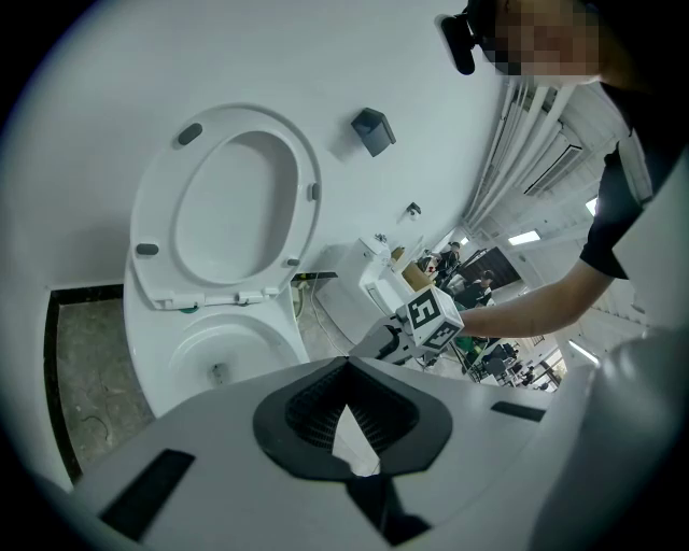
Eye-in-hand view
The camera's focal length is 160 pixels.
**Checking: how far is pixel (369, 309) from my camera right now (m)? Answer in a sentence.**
The distance between the lens and pixel (369, 309) is 1.079 meters.

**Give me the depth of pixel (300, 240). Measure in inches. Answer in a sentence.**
The camera sees pixel (300, 240) at a depth of 16.2 inches.

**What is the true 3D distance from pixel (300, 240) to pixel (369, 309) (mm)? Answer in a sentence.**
As the crow flies, pixel (300, 240) to pixel (369, 309) is 796 millimeters.

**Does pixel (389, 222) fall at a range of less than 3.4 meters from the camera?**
yes

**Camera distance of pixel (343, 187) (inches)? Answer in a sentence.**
Pixel (343, 187) has a depth from the camera of 32.2 inches.

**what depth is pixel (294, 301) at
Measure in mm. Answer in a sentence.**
From the viewpoint of this photo, pixel (294, 301) is 1050 millimeters away.

